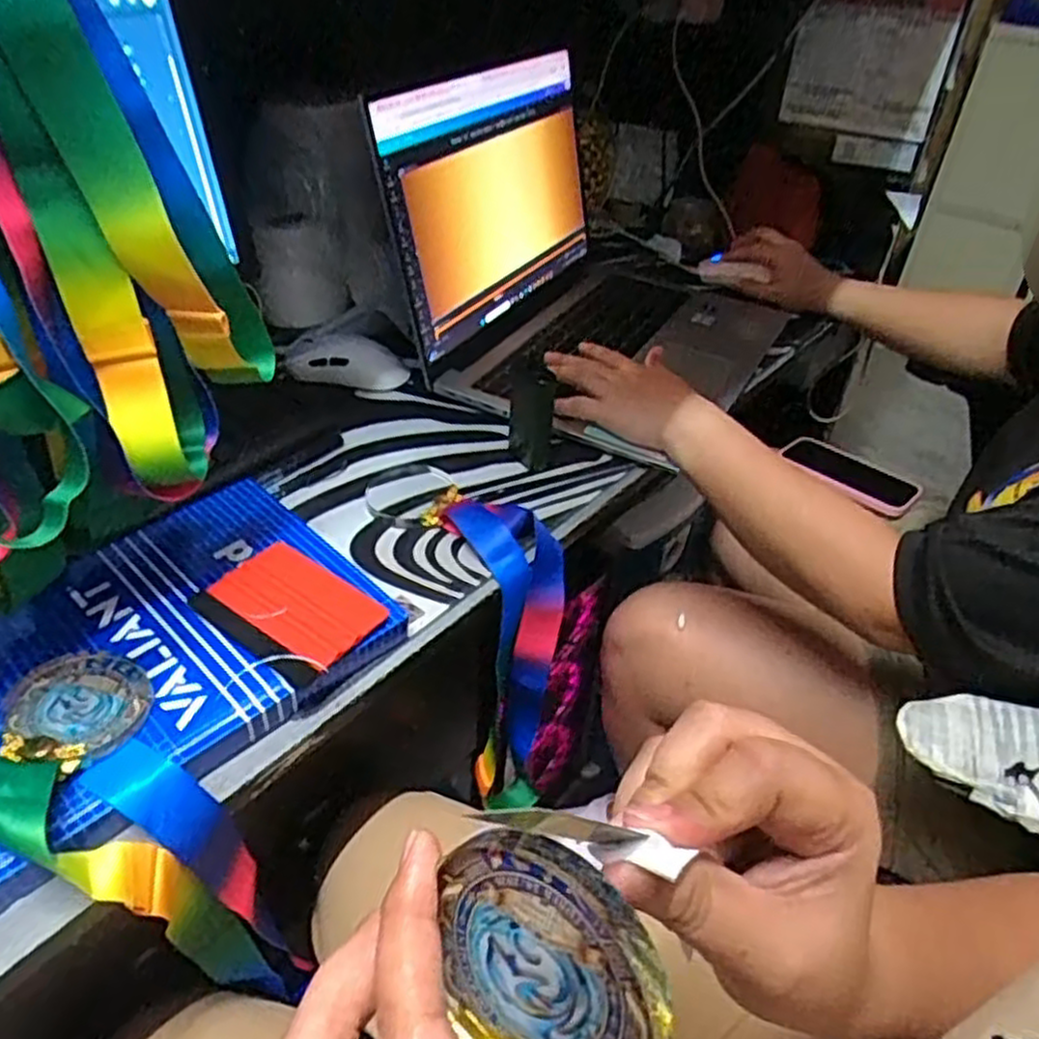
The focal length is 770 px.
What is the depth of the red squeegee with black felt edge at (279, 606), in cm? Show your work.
Edges: (192, 602), (388, 617)
Actual size ≈ 11.8 cm
Apparent size = √((388 - 192)² + (617 - 602)²) = 197 px
Distance = focal length × actual size / apparent size = 770 × 11.8 / 197 = 46.1 cm
